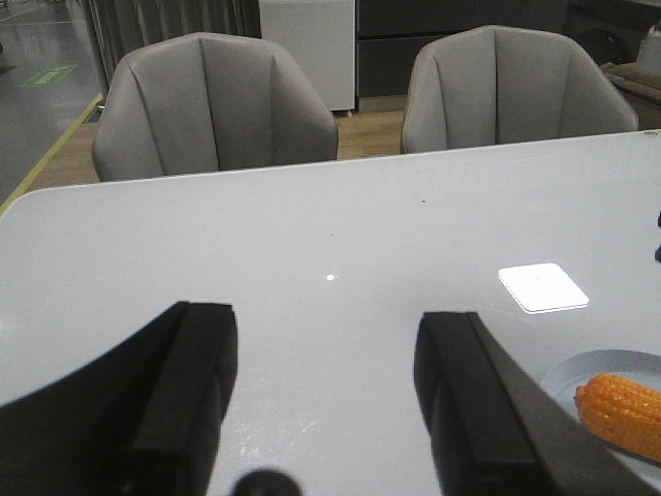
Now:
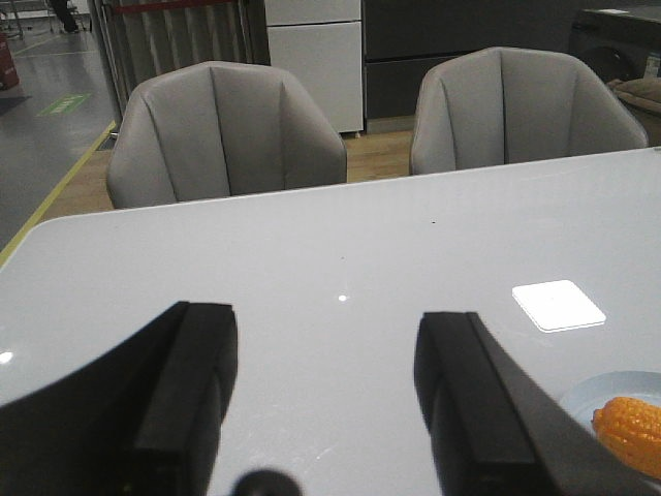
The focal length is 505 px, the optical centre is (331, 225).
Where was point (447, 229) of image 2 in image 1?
[437, 209]
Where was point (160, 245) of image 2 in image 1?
[147, 219]
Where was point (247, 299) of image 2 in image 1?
[236, 274]
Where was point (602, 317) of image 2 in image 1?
[585, 300]
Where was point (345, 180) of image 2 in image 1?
[336, 157]
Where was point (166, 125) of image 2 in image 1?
[154, 97]
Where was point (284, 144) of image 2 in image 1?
[275, 119]
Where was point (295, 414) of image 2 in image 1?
[282, 389]
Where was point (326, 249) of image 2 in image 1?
[316, 226]
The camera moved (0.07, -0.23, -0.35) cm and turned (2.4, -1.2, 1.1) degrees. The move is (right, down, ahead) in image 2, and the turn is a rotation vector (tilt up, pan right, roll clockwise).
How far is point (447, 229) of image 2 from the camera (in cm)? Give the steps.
Same point in image 1: (437, 209)
Lens distortion: small
Corrected for the turn = (437, 209) rotated by (-2.4, 1.2, -1.1) degrees = (448, 228)
Shift in x = 448 - 447 = 1 px, too small to triangulate
Depth ≈ 74.0 cm
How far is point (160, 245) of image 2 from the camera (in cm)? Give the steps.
Same point in image 1: (147, 219)
Lens distortion: small
Corrected for the turn = (147, 219) rotated by (-2.4, 1.2, -1.1) degrees = (159, 244)
Shift in x = 159 - 160 = -1 px, too small to triangulate
Depth ≈ 75.2 cm
